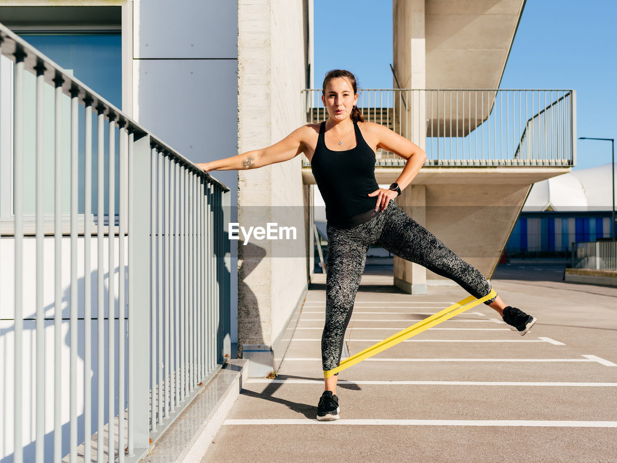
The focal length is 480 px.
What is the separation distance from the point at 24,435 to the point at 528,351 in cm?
495

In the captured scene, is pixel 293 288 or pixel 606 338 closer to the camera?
pixel 606 338

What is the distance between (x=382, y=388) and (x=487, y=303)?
1.24 meters

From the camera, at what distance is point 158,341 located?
7.99 feet

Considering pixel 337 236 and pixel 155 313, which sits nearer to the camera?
pixel 155 313

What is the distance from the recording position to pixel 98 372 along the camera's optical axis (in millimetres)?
1876

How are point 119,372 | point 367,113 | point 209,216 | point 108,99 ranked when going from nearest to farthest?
point 119,372, point 209,216, point 108,99, point 367,113

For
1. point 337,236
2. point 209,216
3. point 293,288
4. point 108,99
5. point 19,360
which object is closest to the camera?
point 19,360

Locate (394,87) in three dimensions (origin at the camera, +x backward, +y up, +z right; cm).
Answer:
(-1401, 418, 250)

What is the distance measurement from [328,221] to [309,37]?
1481cm

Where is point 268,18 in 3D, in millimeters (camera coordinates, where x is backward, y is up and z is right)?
(-4178, 1829, -339)

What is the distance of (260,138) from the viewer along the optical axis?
13.6ft

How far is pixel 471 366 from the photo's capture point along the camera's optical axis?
4.57m

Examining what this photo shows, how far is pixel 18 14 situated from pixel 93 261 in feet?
10.6

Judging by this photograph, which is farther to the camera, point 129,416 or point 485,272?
point 485,272

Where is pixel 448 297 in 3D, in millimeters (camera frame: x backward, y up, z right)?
(-11233, -1531, 3254)

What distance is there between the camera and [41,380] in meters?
1.43

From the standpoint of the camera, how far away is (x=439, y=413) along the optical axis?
318 centimetres

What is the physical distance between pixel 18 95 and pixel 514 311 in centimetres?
266

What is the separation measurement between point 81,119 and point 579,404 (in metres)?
5.40

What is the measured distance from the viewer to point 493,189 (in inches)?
498

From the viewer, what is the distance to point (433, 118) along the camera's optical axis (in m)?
13.4

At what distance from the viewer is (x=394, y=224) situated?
9.58ft
